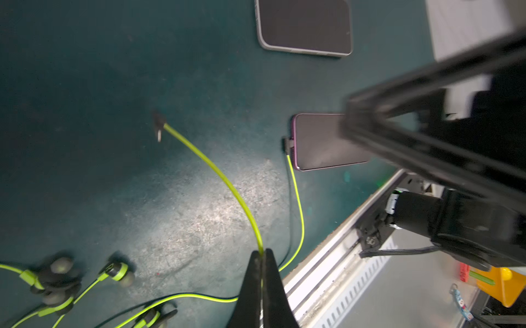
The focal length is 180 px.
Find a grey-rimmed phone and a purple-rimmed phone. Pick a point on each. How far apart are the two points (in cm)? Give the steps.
Grey-rimmed phone: at (306, 27), depth ≈ 23.6 cm
Purple-rimmed phone: at (321, 145), depth ≈ 26.1 cm
Offset across the image ≈ 14.3 cm
Depth offset = 26.1 − 23.6 = 2.5 cm
Distance = √(offset across the image² + depth offset²) = √(14.3² + 2.5²) = 14.5 cm
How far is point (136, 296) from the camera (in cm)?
17.3
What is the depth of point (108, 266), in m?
0.16
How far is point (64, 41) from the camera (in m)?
0.14
